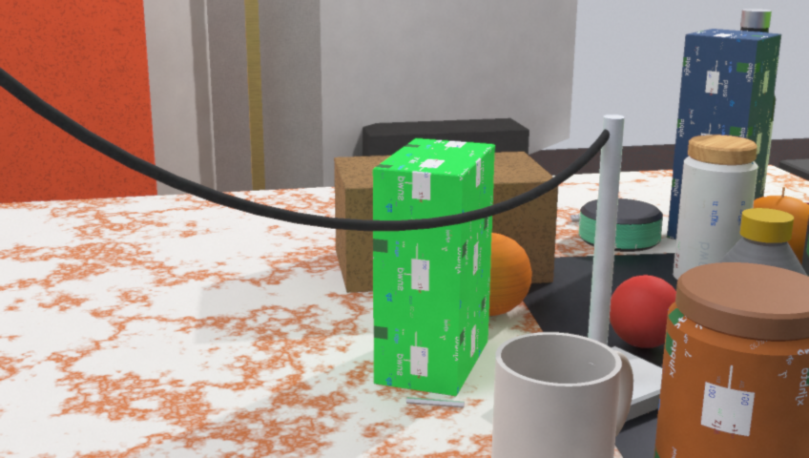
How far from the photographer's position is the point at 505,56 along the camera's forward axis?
500.7 centimetres

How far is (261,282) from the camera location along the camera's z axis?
0.905 meters

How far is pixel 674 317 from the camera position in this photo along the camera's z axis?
52.5 centimetres

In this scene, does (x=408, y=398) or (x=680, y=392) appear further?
(x=408, y=398)

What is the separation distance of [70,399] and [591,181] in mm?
764

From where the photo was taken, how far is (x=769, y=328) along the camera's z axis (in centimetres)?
48.5

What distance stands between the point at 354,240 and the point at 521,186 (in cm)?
15.7

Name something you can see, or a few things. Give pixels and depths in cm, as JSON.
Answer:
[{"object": "can", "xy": [630, 224], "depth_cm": 98.2}, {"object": "mug", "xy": [559, 407], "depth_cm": 51.5}]

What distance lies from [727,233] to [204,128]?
2694mm

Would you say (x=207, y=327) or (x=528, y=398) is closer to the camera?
(x=528, y=398)

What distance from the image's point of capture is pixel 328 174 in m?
3.969

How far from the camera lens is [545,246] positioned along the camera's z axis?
89.5cm

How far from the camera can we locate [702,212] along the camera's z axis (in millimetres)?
863

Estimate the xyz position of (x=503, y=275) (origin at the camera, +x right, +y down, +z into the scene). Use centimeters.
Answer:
(8.0, 3.8, 79.7)

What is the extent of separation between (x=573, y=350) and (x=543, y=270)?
331 mm

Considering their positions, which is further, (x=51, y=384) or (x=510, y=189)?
(x=510, y=189)

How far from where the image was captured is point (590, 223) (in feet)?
3.291

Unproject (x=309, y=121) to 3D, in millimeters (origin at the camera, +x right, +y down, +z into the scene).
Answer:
(-335, -378, 3451)
